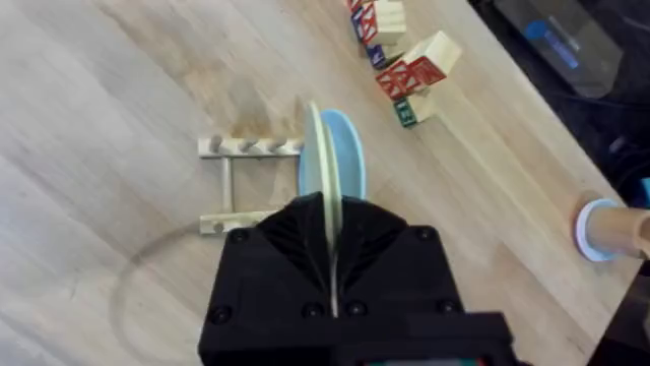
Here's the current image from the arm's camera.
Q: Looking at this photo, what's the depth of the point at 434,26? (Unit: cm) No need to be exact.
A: 43 centimetres
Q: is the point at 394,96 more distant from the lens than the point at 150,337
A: yes
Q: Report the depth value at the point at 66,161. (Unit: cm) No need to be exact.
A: 30 centimetres
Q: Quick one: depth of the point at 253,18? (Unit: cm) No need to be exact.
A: 36 centimetres
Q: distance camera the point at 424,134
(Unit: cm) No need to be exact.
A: 42 centimetres
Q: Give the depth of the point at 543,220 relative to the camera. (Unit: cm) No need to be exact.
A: 47 centimetres
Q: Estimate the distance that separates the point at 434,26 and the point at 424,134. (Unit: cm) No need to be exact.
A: 13 centimetres
